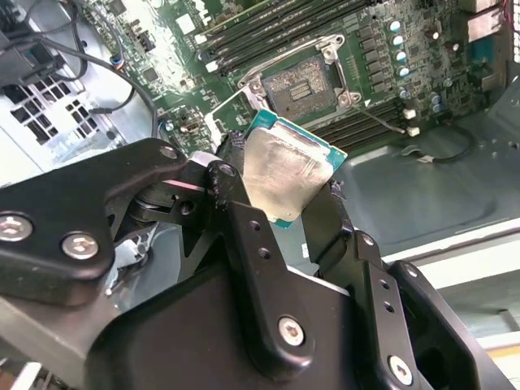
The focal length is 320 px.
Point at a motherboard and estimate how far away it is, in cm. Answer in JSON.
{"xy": [366, 73], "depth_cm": 29.4}
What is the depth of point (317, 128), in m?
0.327
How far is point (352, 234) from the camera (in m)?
0.121
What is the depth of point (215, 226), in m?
0.093
